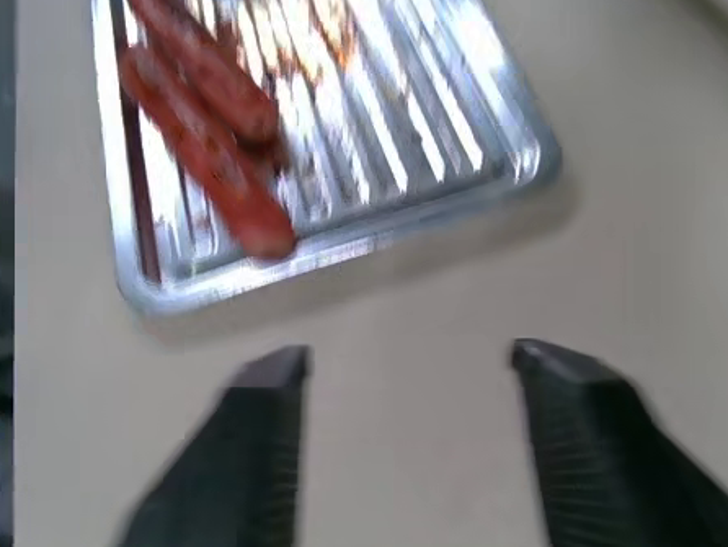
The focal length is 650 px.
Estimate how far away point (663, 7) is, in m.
0.243
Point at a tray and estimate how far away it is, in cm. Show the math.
Pixel: (413, 128)
Endpoints: (102, 117), (523, 78)
Apparent size = √((523 − 102)² + (117 − 78)²) = 423 px
Actual size ≈ 15.7 cm
Depth = focal length × actual size ÷ apparent size = 650 × 15.7 ÷ 423 = 24.1 cm
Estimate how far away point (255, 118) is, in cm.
22.6
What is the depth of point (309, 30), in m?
0.263
